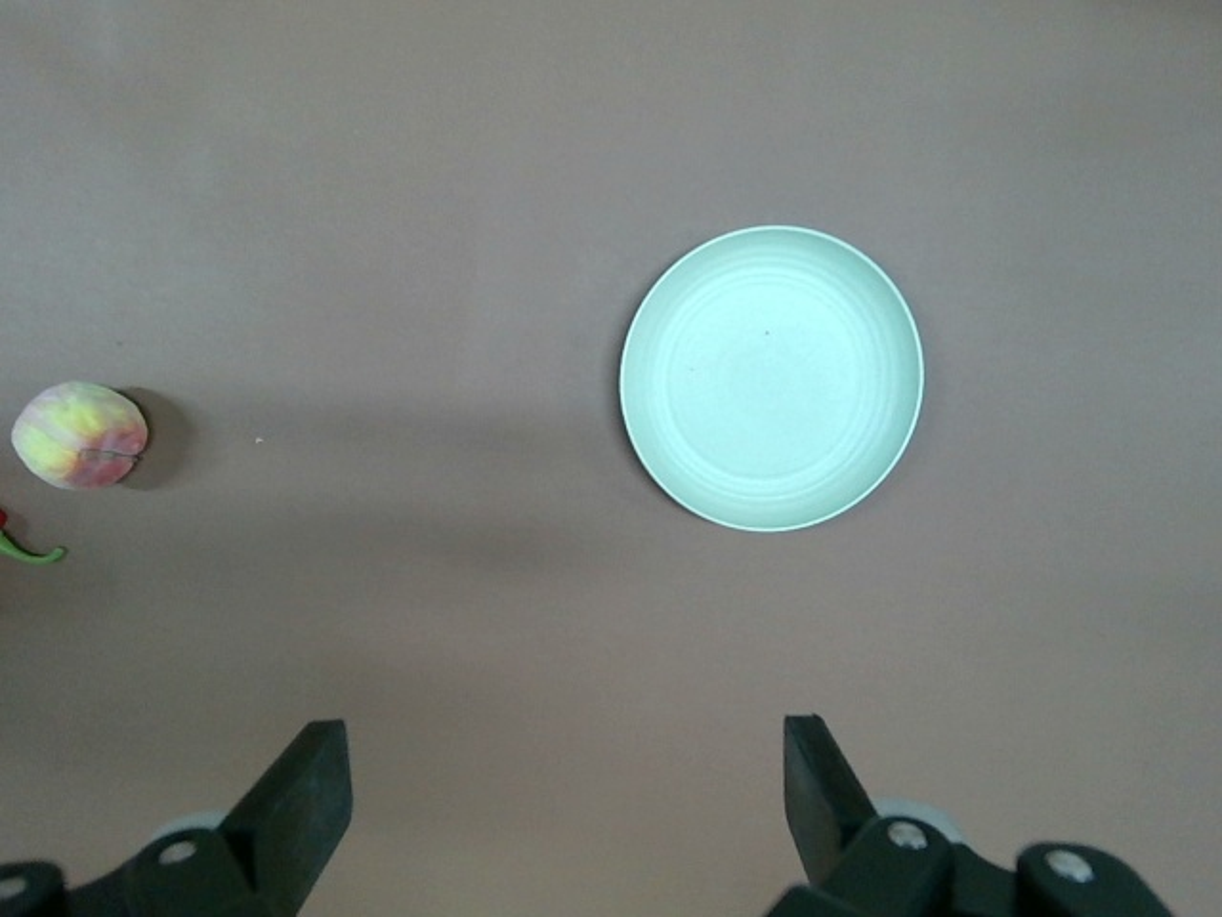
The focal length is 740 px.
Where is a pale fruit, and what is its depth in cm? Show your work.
Pixel: (79, 434)
Opposite edges: (51, 483), (108, 388)
Size in the image = sqrt((108 - 51)^2 + (483 - 388)^2) = 111 px
Physical size ≈ 7.6 cm
Distance from the camera = focal length * physical size / size in the image = 740 * 7.6 / 111 = 50.7 cm
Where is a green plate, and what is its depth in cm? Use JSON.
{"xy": [770, 379], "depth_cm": 56.2}
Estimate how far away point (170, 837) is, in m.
0.105
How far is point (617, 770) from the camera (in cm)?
61.0
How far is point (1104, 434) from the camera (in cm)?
57.2
